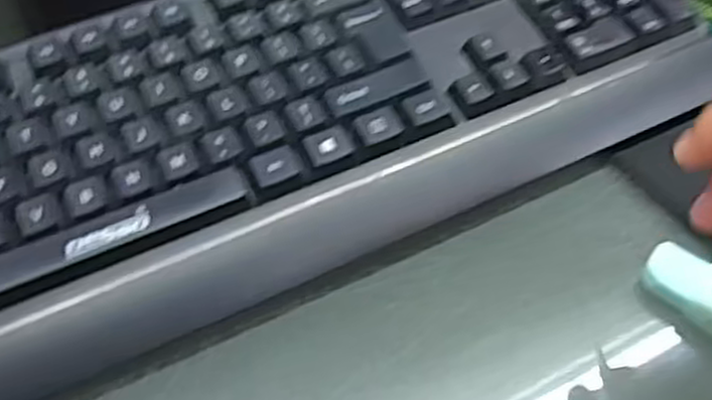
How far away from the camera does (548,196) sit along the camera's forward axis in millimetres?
357

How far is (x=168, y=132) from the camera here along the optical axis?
338mm

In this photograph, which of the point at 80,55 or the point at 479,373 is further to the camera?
the point at 80,55

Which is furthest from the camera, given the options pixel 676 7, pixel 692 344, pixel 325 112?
pixel 676 7

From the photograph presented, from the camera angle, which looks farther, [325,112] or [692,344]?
[325,112]

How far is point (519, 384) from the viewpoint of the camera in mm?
312

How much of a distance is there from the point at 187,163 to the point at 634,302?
19.1 centimetres

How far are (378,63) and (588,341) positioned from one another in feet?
0.489

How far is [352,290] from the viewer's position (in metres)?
0.333

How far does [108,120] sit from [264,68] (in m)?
0.071

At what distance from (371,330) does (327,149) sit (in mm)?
76

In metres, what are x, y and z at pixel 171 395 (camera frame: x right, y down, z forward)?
(-0.068, 0.072, 0.309)

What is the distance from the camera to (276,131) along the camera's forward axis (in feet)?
1.116

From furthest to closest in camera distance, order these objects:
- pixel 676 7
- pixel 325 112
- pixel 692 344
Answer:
pixel 676 7 > pixel 325 112 > pixel 692 344

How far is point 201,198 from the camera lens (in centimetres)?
32.3

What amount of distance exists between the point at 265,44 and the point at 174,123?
0.057 metres

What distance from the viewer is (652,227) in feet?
1.113

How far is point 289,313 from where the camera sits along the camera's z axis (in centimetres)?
32.9

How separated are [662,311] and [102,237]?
22.2 cm

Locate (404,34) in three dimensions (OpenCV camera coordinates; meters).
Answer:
(0.023, -0.080, 0.375)

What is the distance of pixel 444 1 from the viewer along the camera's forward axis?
380 millimetres

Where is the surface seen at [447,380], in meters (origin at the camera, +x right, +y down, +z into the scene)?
(0.036, 0.068, 0.314)
